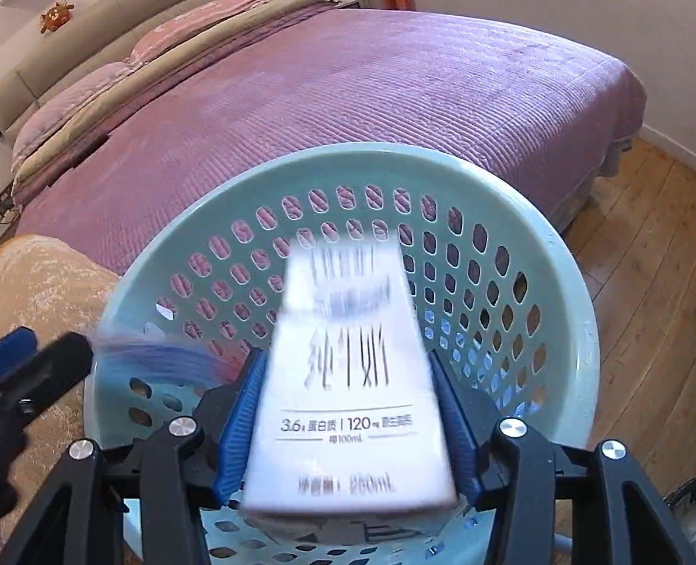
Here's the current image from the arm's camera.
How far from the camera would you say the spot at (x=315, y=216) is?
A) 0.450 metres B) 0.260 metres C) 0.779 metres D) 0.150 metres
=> B
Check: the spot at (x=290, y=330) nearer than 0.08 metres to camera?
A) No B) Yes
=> A
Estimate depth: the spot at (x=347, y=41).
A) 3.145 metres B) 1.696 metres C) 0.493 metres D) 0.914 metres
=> D
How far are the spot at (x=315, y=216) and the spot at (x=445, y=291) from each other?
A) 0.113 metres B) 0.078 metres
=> A
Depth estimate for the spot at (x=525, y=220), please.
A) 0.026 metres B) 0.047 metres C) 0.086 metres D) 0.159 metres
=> D
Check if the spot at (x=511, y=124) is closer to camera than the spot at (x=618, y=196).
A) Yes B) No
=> A
